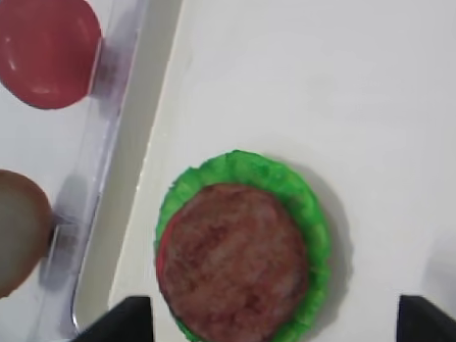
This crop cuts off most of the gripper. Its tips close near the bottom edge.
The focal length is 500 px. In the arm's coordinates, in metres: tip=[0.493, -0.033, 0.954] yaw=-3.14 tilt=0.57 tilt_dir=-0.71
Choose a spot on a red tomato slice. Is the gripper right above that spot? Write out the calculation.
Red tomato slice: at (42, 39)
Spot straight below the gripper: (405, 266)
Offset right in the picture ≈ -0.212 m
Offset up in the picture ≈ 0.135 m
Picture right, in the arm's axes = (cos(yaw), sin(yaw)) = (cos(-3.14), sin(-3.14)) = (-1.000, -0.002)
Picture up, in the arm's axes = (-sin(yaw), cos(yaw)) = (0.002, -1.000)
Move = offset right * picture right + offset up * picture up = -0.212 * (-1.000, -0.002) + 0.135 * (0.002, -1.000) = (0.212, -0.135) m
New position = tip + move = (0.493, -0.033) + (0.212, -0.135) = (0.705, -0.168) m
Distance to move = sqrt(0.212^2 + (-0.135)^2) = 0.251 m
Lined up (within 0.02 m)? 0.251 >= 0.02, so no
